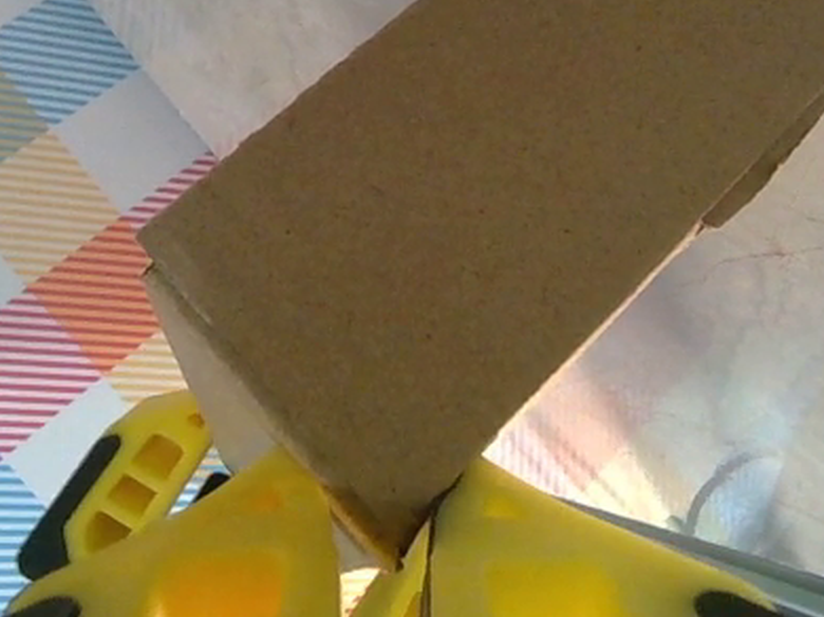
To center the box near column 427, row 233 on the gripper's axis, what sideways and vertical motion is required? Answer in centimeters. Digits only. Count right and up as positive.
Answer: (0.5, 2.8)
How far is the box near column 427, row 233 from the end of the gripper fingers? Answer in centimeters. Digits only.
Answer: 3.1
